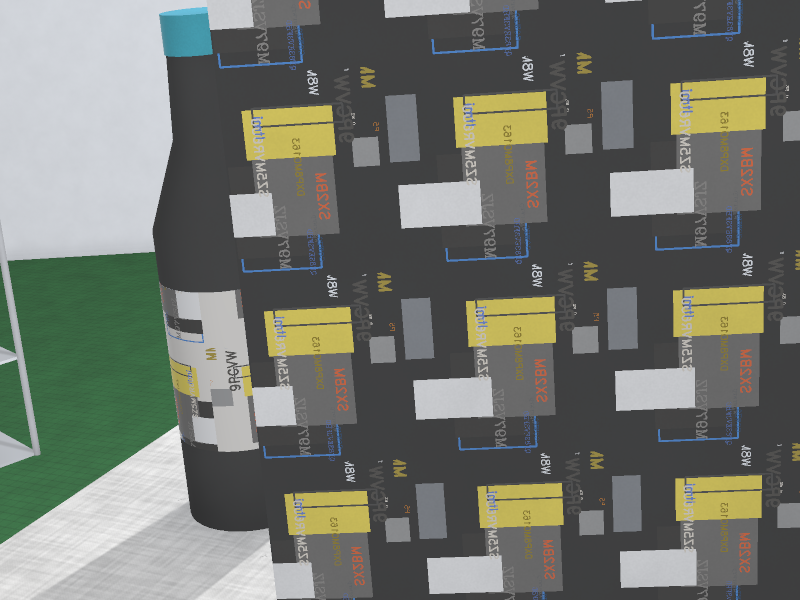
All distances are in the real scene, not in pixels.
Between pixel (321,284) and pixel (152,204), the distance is 342.0 centimetres.
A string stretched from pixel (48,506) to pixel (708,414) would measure 201.1 centimetres.
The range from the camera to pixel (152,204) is 375.8 centimetres.
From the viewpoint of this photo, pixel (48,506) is 228.1 centimetres away.
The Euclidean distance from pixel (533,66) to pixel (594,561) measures 16.4 centimetres.
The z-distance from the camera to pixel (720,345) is 41.3 centimetres.
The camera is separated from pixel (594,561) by 43.9 centimetres.
